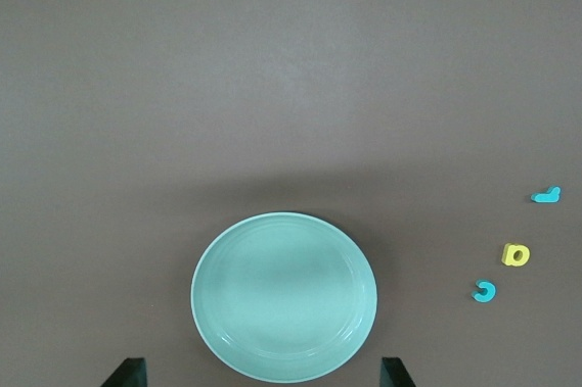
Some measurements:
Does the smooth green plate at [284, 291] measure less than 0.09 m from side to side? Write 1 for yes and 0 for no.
0
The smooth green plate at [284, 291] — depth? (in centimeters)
44.0
